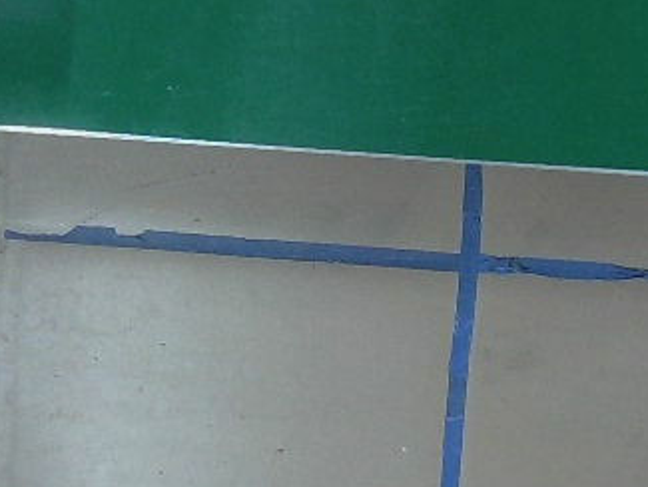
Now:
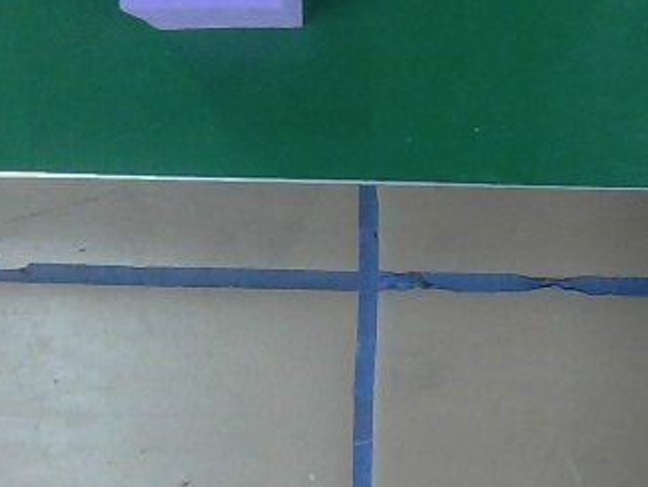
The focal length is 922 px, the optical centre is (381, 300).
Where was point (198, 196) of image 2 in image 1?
[311, 174]
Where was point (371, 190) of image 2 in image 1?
[477, 176]
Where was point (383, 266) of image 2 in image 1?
[484, 249]
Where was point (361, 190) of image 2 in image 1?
[468, 176]
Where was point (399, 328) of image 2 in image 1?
[496, 310]
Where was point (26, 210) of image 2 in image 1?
[146, 179]
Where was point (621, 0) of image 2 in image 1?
out of view
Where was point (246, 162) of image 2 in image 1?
[379, 137]
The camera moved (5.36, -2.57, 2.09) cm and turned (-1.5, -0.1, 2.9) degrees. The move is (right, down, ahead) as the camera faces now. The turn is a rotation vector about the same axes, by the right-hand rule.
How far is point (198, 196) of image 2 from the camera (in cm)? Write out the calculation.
Match in image 1: (311, 174)
Lens distortion: small
Without the rotation = (311, 174) rotated by (1.5, 0.1, -2.9) degrees = (305, 153)
Shift in x = 305 - 198 = 107 px
Pixels from centre = 305 - 381 = -76 px
Depth = (focal length * move right - pixels from centre * move ahead) / shift = (922 * 5.36 - (-76) * 2.09) / 107 = (4941.92 - (-158.84)) / 107 = 5100.76 / 107 = 47.7 cm
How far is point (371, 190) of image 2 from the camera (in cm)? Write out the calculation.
Match in image 1: (477, 176)
Lens distortion: small
Without the rotation = (477, 176) rotated by (1.5, 0.1, -2.9) degrees = (472, 147)
Shift in x = 472 - 371 = 101 px
Pixels from centre = 472 - 381 = 91 px
Depth = (focal length * move right - pixels from centre * move ahead) / shift = (922 * 5.36 - 91 * 2.09) / 101 = (4941.92 - 190.19) / 101 = 4751.73 / 101 = 47.0 cm
